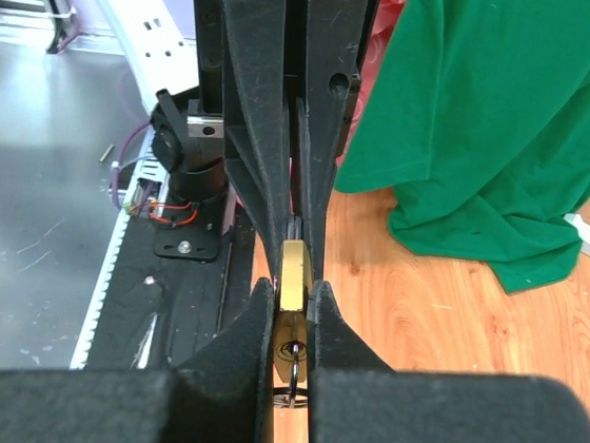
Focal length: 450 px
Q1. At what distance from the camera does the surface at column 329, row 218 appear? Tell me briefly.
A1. Maybe 553 millimeters.

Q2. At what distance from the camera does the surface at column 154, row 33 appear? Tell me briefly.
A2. Maybe 428 millimeters.

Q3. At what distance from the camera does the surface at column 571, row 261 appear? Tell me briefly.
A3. Maybe 520 millimeters.

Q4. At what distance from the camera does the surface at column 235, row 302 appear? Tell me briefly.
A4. Maybe 482 millimeters.

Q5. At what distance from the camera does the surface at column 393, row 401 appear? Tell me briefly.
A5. Maybe 32 millimeters.

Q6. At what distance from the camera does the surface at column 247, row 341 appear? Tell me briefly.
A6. Maybe 91 millimeters.

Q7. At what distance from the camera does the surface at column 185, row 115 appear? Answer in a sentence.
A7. The surface at column 185, row 115 sits about 431 millimeters away.

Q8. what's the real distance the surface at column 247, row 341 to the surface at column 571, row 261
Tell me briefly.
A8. Around 547 millimeters.

